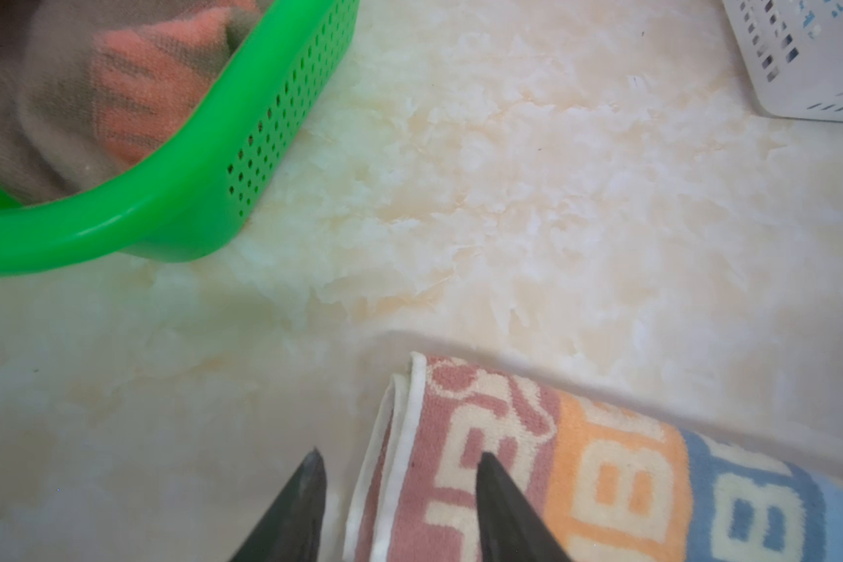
> Would turning the camera left swing it away from or toward the green basket seen at column 170, row 209?
toward
> If a printed copy of the photo were rotated by 180 degrees once, where would the lettered towel seen at column 656, row 501 be, right or left?
left
